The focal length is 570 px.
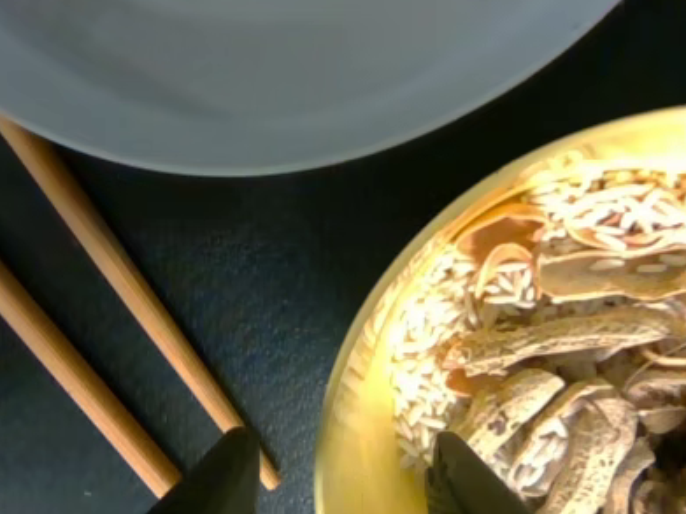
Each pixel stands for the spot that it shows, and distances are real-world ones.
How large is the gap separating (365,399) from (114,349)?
0.07m

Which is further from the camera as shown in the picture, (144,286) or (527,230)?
(144,286)

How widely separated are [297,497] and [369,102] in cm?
9.8

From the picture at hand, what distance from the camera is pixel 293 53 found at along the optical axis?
0.12 m

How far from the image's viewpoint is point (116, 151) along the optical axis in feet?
0.36

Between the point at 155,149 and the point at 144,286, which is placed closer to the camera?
the point at 155,149

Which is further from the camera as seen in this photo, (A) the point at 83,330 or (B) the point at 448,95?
(A) the point at 83,330

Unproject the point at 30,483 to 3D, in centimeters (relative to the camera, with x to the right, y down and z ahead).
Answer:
(-8.2, 5.9, 14.8)

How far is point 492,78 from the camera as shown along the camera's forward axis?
0.353 ft

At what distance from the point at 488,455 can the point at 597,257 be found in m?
0.05

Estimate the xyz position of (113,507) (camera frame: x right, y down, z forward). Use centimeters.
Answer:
(-6.0, 6.5, 14.8)

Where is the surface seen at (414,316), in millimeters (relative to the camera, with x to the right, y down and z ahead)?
(15, 12, 118)

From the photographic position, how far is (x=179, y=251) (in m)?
0.13

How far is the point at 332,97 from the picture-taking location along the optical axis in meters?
0.12

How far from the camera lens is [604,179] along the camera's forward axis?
0.11 m

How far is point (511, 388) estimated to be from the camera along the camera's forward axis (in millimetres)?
118

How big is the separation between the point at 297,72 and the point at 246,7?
18 mm

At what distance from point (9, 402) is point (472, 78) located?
0.14 metres

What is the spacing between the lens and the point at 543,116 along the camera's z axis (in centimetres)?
12.5

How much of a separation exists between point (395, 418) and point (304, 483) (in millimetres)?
37

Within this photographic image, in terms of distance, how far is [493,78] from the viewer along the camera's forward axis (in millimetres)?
107
